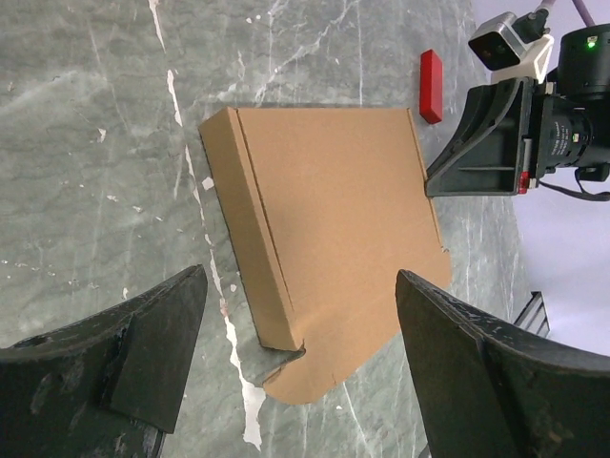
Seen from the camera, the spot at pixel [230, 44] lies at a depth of 9.2 inches.
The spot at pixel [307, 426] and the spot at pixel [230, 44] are 9.7 inches apart.
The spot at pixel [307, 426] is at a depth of 9.3 inches.
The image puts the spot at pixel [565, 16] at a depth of 22.9 inches.
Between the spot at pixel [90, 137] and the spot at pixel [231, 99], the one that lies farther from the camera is the spot at pixel [231, 99].
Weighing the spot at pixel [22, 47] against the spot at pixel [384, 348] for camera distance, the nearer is the spot at pixel [22, 47].
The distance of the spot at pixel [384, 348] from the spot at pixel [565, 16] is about 24.4 inches.
